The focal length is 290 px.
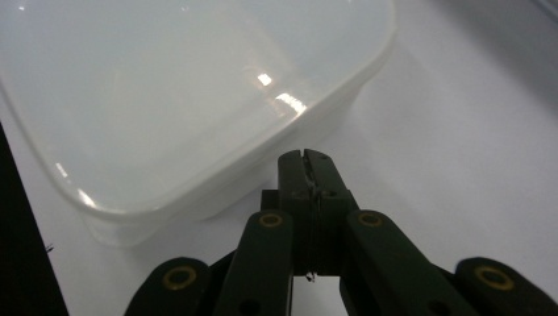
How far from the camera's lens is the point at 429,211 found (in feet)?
0.46

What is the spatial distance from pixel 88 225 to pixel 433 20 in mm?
221

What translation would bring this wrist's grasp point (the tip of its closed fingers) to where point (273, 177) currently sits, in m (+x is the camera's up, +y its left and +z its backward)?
(-0.003, 0.011, -0.027)

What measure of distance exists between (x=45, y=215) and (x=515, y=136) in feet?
0.80

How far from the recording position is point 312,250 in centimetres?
7.7

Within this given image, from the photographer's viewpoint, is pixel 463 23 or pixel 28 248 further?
pixel 463 23

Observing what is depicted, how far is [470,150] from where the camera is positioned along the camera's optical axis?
14.6cm

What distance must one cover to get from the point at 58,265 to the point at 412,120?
0.629 ft

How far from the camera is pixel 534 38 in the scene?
0.16 m

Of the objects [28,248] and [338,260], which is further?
[28,248]

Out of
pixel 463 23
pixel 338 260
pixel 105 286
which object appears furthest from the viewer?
pixel 463 23

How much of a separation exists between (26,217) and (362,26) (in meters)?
0.21

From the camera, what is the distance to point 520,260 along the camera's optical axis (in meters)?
0.13

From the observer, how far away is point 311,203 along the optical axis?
77 mm

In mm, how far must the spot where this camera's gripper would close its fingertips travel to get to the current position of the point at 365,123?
60

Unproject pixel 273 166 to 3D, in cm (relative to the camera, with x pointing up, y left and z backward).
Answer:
(-0.4, 0.3, -14.0)

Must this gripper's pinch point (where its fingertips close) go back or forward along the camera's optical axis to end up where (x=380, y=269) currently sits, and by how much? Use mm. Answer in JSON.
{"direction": "back", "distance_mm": 59}

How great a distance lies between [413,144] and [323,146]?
0.05 m

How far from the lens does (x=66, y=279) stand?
135 mm

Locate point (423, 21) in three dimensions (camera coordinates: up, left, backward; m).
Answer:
(0.081, -0.086, -0.169)

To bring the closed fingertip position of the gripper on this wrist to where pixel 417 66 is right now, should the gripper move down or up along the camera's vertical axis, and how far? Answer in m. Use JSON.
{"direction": "up", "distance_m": 0.058}

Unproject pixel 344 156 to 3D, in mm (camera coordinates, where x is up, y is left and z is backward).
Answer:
(1, -34, -148)

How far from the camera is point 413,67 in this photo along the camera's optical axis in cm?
16.1

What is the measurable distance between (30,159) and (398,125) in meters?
0.20

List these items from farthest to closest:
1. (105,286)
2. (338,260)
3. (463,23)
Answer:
(463,23) > (105,286) > (338,260)

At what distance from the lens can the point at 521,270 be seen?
130mm
